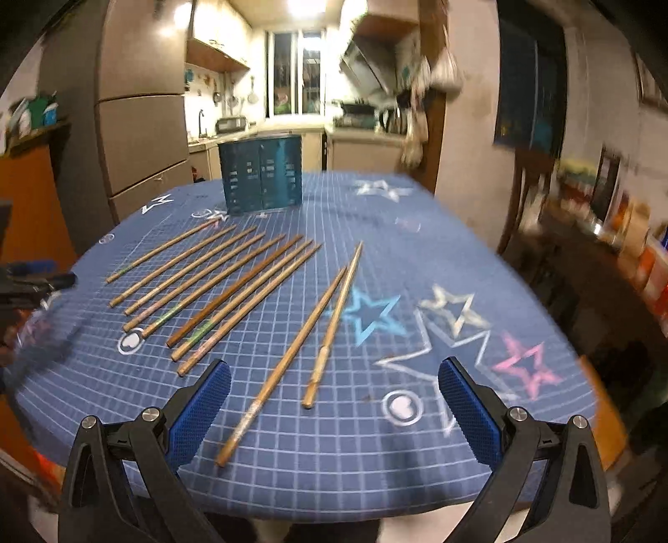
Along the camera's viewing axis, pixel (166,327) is 21 cm out.
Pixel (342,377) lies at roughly 18 cm from the camera.
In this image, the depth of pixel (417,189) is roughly 60 cm.
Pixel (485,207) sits 138 cm from the camera.
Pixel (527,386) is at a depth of 16 cm.
